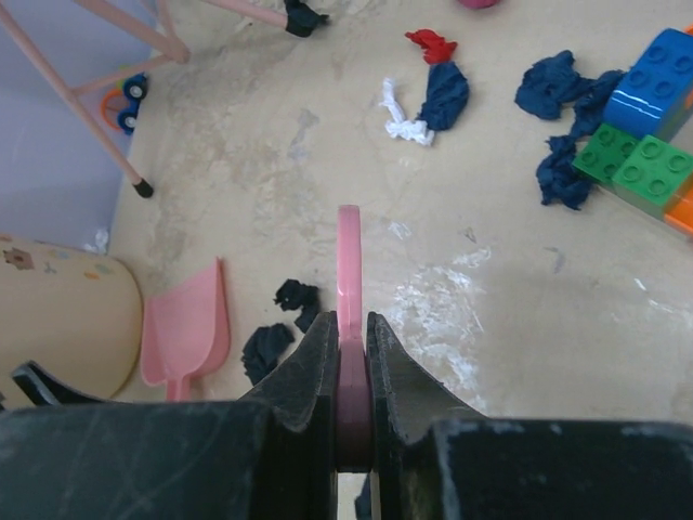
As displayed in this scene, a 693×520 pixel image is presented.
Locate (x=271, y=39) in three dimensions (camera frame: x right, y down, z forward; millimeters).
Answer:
(-89, -263, 565)

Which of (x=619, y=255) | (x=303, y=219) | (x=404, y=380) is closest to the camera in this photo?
(x=404, y=380)

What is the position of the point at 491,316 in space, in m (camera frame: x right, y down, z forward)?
(0.112, 0.044, 0.359)

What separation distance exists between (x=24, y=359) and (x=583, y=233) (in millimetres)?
565

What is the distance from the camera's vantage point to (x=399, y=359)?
4.14 inches

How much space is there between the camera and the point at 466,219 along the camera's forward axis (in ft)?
1.259

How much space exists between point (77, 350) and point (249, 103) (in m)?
0.358

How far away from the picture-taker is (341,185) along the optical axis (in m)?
0.466

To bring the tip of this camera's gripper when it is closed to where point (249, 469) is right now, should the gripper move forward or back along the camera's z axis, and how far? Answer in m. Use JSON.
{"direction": "back", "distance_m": 0.116}

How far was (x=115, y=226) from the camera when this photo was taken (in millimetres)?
712

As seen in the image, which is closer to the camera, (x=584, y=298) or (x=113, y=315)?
(x=584, y=298)

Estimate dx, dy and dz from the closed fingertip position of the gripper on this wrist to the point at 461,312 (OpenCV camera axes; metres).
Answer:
(0.090, 0.014, 0.225)

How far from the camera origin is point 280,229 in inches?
19.85

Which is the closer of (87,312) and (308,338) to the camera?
(308,338)

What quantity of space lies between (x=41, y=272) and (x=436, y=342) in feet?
1.500

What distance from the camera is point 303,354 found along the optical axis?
0.346ft

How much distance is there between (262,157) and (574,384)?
392mm

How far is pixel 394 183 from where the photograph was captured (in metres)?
0.430

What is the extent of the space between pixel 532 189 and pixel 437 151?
91 mm

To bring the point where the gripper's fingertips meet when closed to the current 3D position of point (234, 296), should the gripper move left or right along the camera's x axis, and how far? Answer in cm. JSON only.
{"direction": "left", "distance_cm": 12.7}

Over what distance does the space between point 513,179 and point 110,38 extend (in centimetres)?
68.2

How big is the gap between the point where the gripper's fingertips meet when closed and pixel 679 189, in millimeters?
225

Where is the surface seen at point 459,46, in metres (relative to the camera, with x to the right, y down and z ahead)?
(0.100, -0.188, 0.413)

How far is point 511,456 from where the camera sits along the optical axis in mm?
32

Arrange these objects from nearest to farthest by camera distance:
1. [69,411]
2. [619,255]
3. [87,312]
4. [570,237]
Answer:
[69,411] → [619,255] → [570,237] → [87,312]

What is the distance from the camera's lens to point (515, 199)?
362 millimetres

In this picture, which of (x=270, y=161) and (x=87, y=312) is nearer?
(x=270, y=161)
